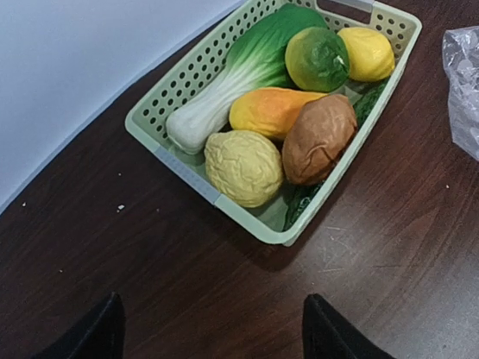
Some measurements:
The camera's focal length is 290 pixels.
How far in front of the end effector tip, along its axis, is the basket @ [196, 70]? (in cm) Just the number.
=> 28.2
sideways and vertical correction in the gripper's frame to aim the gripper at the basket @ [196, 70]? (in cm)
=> 2.0 left, 4.7 up
